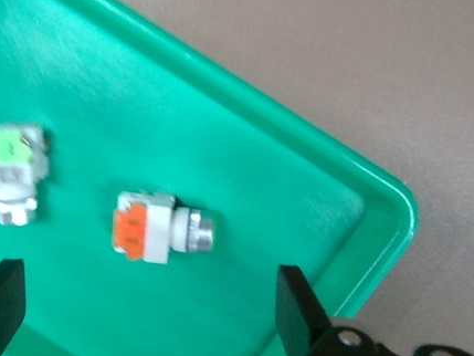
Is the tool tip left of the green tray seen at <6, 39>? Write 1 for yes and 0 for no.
0
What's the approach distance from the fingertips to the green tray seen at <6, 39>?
0.131 meters.
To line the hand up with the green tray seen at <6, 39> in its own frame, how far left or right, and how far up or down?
Left 0.105 meters, up 0.109 meters.
